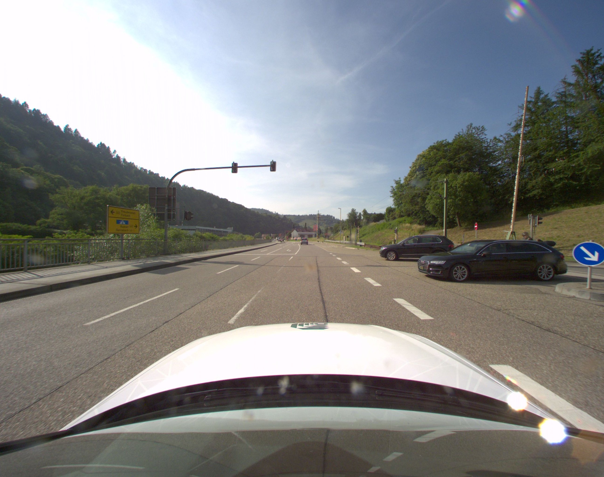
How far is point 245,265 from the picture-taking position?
42.7 feet

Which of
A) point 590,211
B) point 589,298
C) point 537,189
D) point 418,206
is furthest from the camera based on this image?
point 418,206

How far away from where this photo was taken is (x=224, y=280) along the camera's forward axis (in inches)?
332

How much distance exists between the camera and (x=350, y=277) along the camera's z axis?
8.64 meters

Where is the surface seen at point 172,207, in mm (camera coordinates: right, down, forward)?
(-10238, -2259, 17348)

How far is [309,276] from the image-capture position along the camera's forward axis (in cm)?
919

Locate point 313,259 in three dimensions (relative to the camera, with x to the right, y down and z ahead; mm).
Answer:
(508, 1595, 16195)

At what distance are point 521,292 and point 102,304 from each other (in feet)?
35.0

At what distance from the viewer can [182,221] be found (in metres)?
17.1

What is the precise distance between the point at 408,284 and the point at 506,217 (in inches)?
1591

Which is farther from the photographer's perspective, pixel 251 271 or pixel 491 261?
pixel 251 271

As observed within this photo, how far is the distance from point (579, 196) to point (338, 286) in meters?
43.0

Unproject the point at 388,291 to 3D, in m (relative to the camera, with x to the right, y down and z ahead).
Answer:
(2.31, 1.52, 6.39)

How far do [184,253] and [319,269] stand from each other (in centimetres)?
1406

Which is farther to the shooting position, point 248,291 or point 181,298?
point 248,291

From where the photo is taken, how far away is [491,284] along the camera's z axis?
23.8ft

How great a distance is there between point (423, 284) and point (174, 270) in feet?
35.6

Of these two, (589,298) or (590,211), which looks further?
(590,211)

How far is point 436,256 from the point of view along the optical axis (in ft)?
27.3

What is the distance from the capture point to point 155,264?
1160 centimetres

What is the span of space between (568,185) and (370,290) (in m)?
41.1

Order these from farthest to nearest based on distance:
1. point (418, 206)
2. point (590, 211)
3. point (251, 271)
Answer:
1. point (418, 206)
2. point (590, 211)
3. point (251, 271)

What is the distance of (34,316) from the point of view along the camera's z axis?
4517 mm
